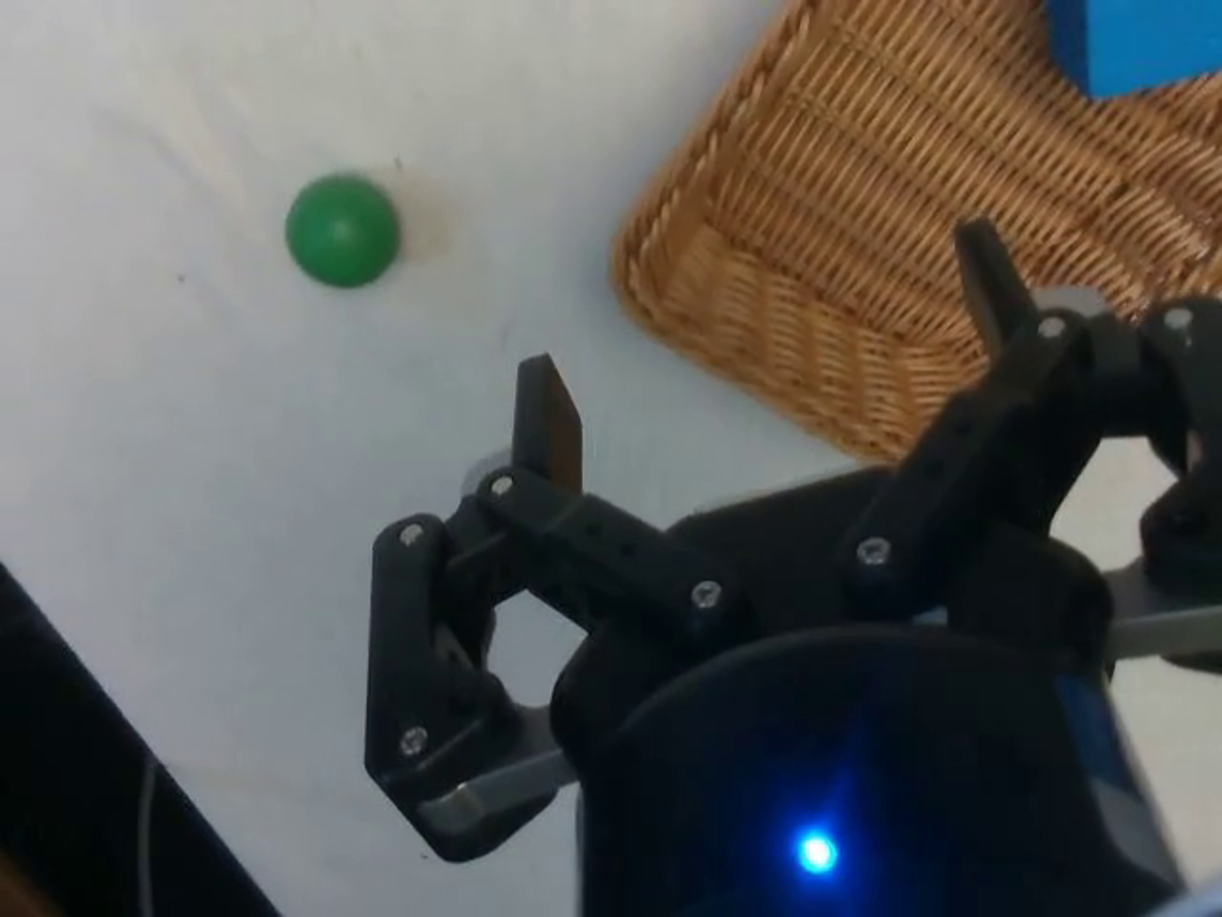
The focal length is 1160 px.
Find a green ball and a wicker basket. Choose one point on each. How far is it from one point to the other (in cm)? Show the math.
Green ball: pixel (346, 230), depth: about 44.2 cm
Wicker basket: pixel (860, 230), depth: about 45.2 cm
Offset in the image plane: about 19.7 cm
Depth offset = 45.2 - 44.2 = 1.0 cm
Total distance = sqrt(offset in the image plane^2 + depth offset^2) = sqrt(19.7^2 + 1.0^2) = 19.7 cm
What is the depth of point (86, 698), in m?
0.718
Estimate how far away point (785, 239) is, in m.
0.457
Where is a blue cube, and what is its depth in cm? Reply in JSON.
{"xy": [1137, 39], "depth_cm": 35.6}
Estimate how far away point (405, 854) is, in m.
0.736
